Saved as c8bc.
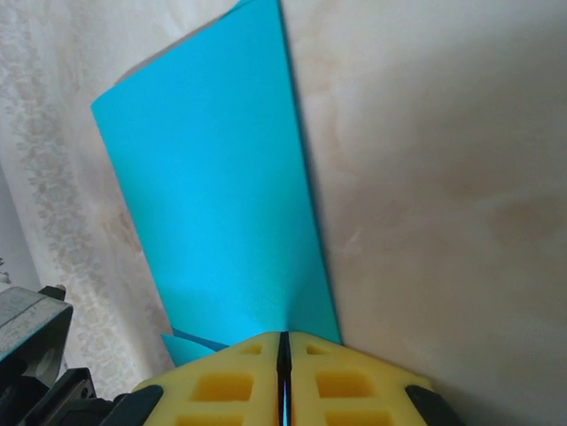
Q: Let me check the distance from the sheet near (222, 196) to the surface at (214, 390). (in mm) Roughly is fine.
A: 50 mm
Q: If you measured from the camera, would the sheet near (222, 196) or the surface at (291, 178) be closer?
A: the surface at (291, 178)
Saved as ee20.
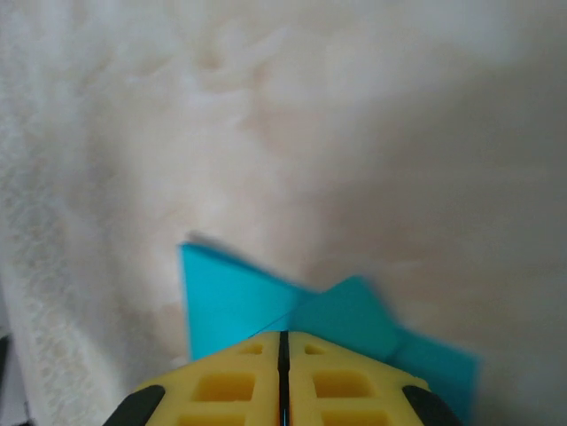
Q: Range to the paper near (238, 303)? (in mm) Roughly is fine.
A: 107 mm
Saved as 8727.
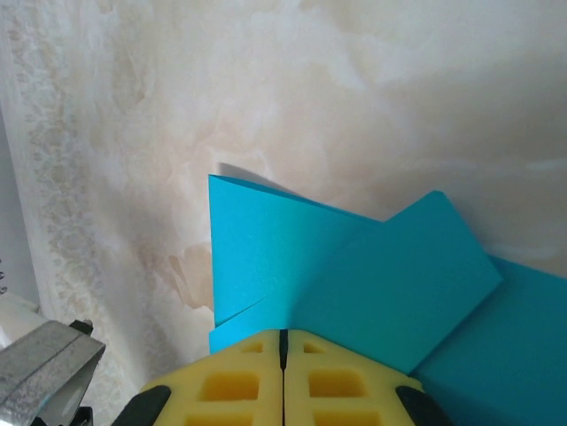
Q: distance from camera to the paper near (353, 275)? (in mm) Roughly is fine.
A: 75 mm
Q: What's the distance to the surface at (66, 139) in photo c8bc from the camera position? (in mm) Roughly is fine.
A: 214 mm
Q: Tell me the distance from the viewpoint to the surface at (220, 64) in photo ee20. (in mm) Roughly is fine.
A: 96 mm
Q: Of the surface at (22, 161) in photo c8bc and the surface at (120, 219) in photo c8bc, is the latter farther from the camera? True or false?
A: false
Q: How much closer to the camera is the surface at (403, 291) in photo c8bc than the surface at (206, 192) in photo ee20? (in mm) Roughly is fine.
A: 45 mm
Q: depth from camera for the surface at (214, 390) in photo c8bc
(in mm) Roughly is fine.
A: 71 mm
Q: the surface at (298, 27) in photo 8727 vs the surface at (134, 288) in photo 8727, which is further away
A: the surface at (134, 288) in photo 8727
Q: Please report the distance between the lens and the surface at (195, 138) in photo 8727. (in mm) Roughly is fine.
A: 115 mm
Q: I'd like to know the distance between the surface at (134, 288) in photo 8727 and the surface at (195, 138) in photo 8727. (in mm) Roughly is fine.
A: 111 mm
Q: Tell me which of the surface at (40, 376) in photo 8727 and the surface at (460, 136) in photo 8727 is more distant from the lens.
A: the surface at (40, 376) in photo 8727
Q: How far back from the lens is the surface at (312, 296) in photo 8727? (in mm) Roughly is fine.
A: 86 mm
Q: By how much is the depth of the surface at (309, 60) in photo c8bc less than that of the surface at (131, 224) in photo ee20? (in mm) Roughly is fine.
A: 88 mm
